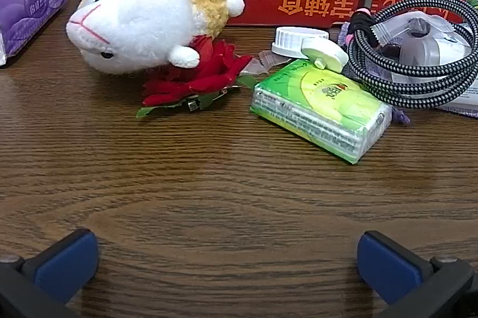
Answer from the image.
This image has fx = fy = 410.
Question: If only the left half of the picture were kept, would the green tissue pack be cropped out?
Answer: yes

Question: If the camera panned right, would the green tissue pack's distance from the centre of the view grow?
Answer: no

